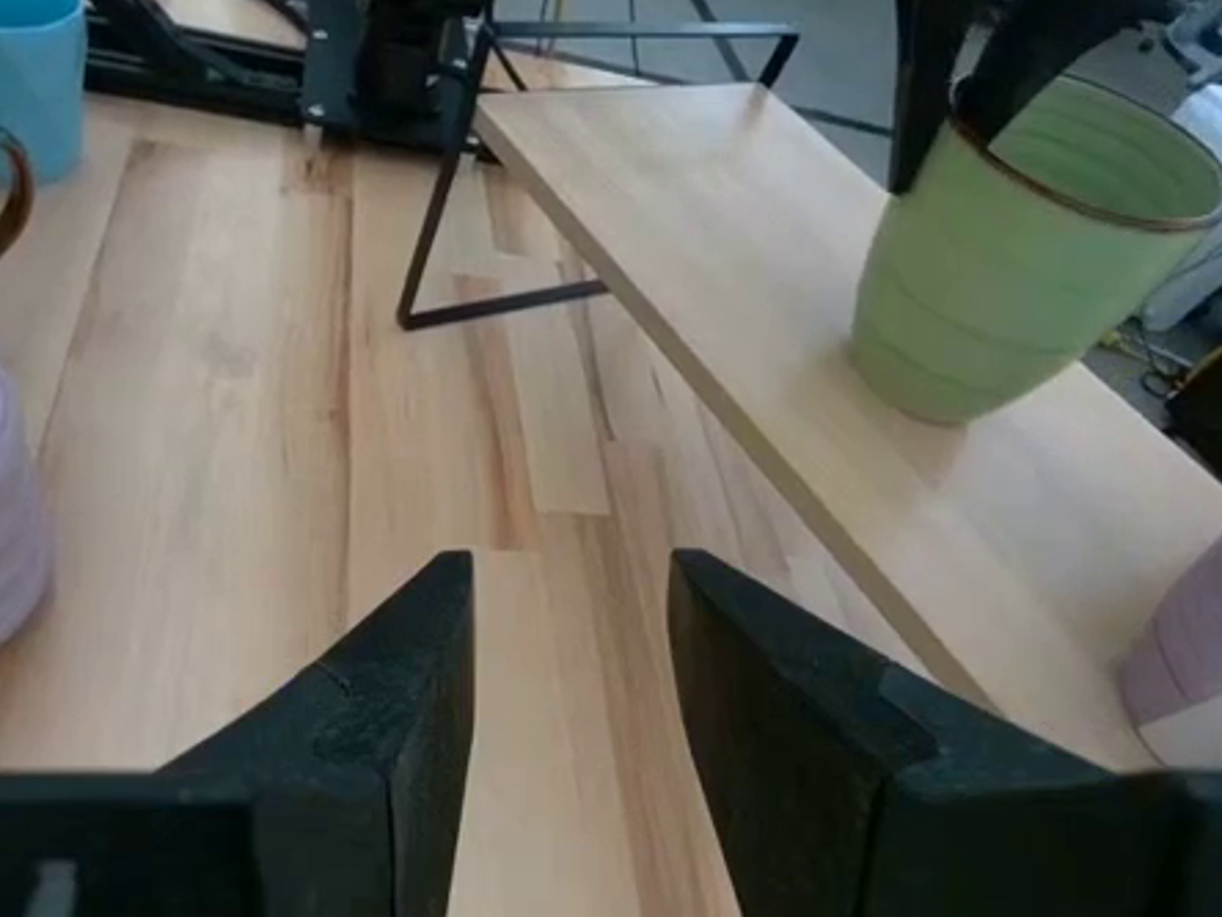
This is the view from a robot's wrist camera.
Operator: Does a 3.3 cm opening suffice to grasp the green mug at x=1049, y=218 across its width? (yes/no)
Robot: No.
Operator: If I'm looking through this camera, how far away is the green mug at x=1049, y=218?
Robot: Roughly 26.5 cm.
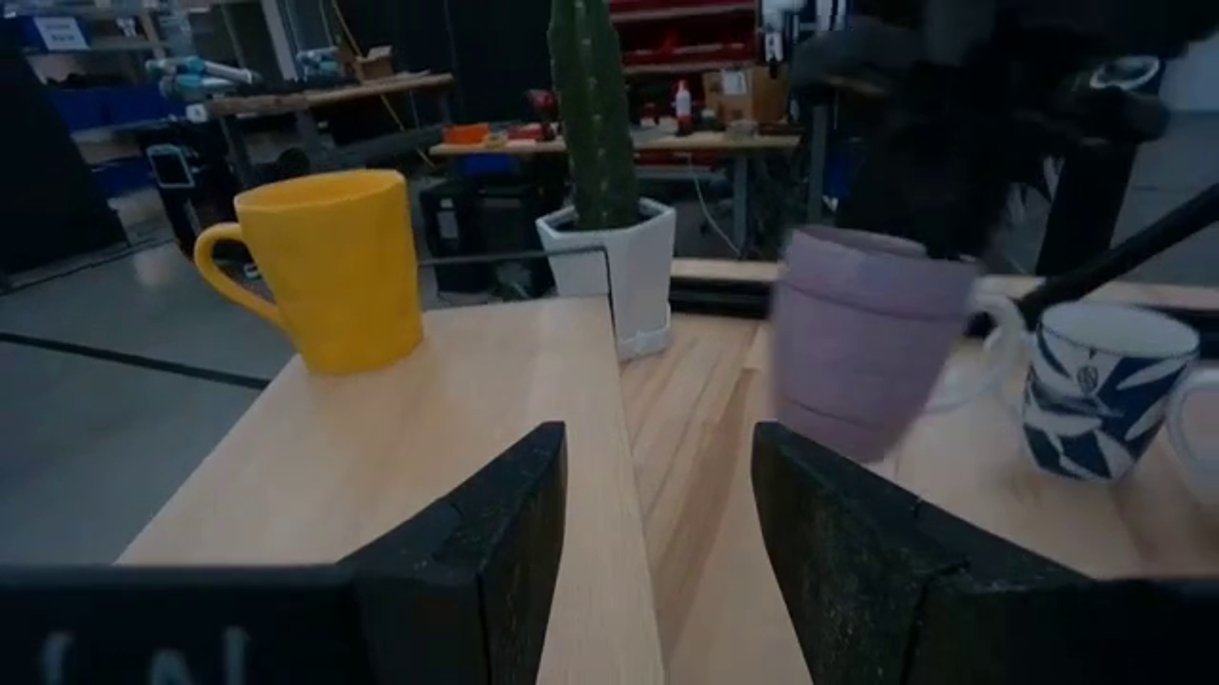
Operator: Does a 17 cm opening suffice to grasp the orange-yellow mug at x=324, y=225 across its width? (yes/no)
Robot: Yes.
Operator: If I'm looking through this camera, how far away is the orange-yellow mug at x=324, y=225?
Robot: Roughly 30.3 cm.
